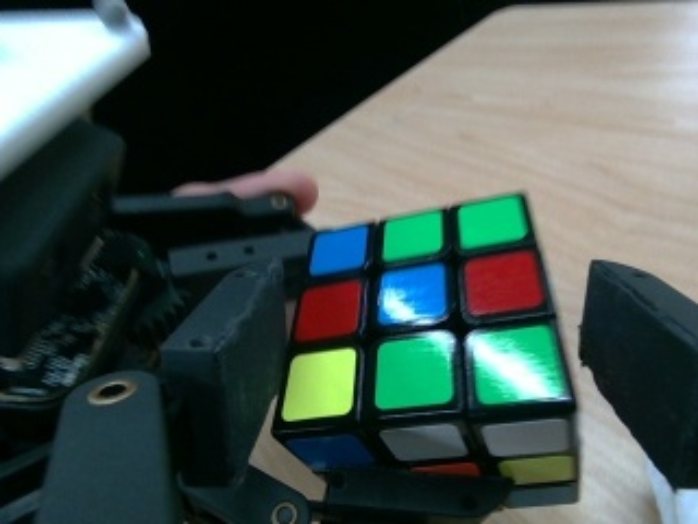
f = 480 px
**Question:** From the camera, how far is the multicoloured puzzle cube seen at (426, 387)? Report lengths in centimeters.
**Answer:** 7.4 cm

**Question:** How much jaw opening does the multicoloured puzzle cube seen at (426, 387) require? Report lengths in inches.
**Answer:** 1.9 in

